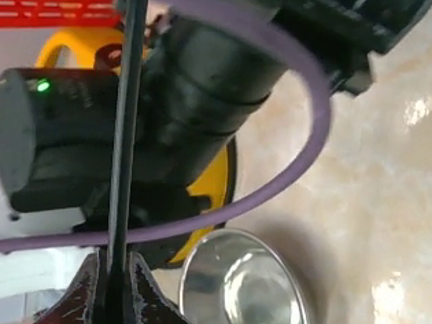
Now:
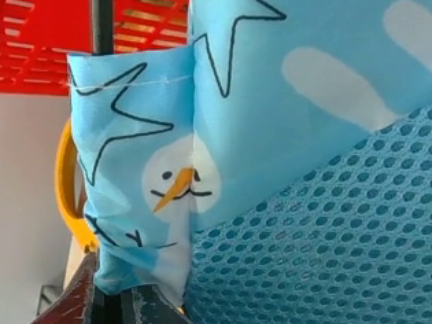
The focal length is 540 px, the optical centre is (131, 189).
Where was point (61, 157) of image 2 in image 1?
hidden
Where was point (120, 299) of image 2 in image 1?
on the gripper
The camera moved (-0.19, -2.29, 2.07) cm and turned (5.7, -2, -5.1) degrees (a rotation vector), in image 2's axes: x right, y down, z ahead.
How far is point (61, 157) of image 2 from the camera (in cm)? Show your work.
Match in image 1: hidden, so can't triangulate
Estimated depth ≈ 70.0 cm
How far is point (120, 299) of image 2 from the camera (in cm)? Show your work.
Match in image 1: it moves with the camera, so can't triangulate
Estimated depth ≈ 11.0 cm
